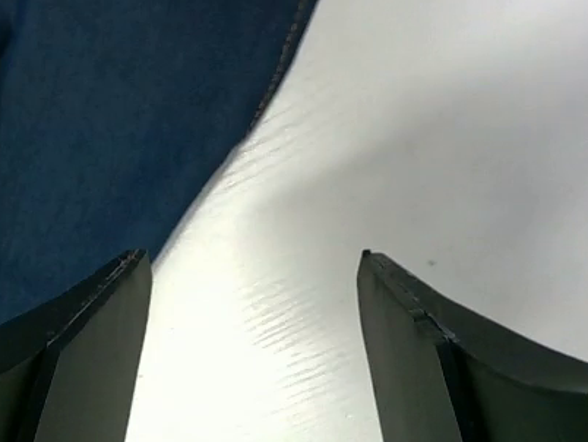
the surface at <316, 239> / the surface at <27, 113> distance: 5.4 in
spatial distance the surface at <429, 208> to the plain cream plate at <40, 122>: no plain cream plate in view
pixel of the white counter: <549, 56>
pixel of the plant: not in frame
